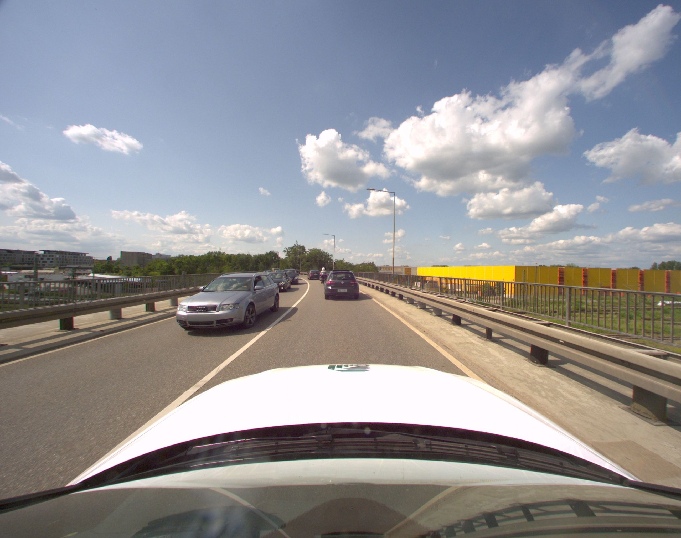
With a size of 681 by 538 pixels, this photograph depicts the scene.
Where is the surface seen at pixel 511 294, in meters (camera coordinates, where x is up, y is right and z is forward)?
(-0.87, 5.49, 8.40)

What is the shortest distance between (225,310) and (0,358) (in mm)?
3643

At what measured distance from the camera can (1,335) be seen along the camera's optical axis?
18.9 feet

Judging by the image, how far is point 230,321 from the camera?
615cm

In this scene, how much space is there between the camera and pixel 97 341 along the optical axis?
19.2ft

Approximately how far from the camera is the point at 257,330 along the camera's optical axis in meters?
6.60

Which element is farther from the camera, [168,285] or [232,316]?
[168,285]

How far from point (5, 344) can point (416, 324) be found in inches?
346

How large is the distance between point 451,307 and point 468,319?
3.10ft

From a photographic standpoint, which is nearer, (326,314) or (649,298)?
(649,298)

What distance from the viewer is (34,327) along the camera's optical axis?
6.39 meters

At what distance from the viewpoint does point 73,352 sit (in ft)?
16.4

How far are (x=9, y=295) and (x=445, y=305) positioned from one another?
12075 mm

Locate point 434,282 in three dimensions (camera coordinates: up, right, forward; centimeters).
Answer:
(-80, 508, 1442)

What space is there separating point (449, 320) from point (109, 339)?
8328mm

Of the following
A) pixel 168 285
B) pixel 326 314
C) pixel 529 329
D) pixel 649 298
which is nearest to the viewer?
pixel 529 329

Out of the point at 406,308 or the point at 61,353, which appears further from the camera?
the point at 406,308

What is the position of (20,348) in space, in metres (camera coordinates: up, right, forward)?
(-1.56, -6.36, 4.99)

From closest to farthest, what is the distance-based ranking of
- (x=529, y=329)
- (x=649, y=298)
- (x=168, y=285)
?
1. (x=529, y=329)
2. (x=649, y=298)
3. (x=168, y=285)

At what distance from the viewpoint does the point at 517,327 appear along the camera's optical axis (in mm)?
3855

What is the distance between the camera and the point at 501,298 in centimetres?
879

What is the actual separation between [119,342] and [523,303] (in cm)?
1082

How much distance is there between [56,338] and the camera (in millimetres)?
5654
